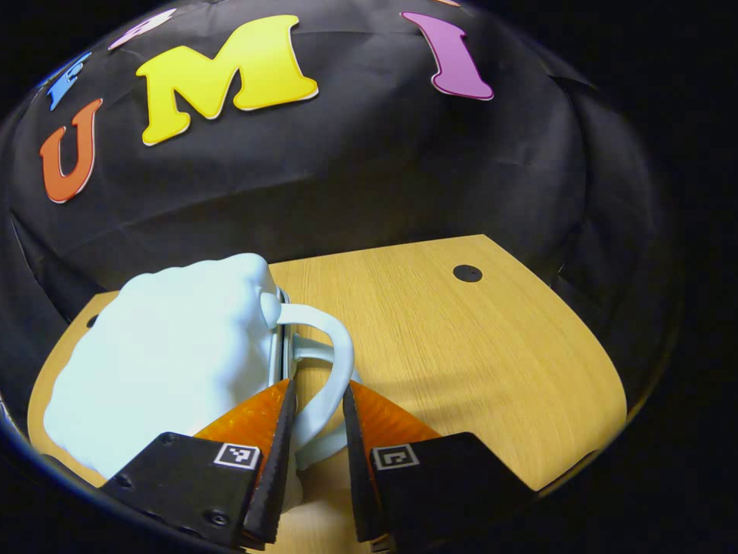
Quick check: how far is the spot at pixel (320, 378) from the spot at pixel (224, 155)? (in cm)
~42.4 centimeters.
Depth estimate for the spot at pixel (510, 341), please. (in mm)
~299 millimeters.
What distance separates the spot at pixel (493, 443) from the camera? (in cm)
~18.3 centimeters.
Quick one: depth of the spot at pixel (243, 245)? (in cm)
~43.5 centimeters.
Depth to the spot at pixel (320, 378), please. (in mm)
~253 millimeters.
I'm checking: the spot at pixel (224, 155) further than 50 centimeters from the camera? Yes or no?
No.
